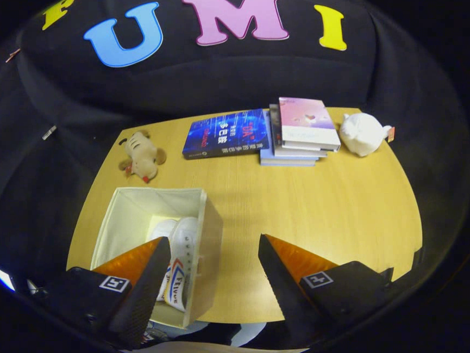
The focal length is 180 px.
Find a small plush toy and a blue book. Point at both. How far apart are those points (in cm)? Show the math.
Small plush toy: at (148, 156), depth: about 56.4 cm
Blue book: at (230, 134), depth: about 53.2 cm
Gap in the image plane: about 27.8 cm
Depth gap = 56.4 - 53.2 = 3.2 cm
Distance = sqrt(gap in the image plane^2 + depth gap^2) = sqrt(27.8^2 + 3.2^2) = 28.0 cm
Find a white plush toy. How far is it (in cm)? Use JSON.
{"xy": [363, 131], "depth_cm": 38.0}
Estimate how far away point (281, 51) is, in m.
0.521
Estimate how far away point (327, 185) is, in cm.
41.0
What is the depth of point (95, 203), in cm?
55.7
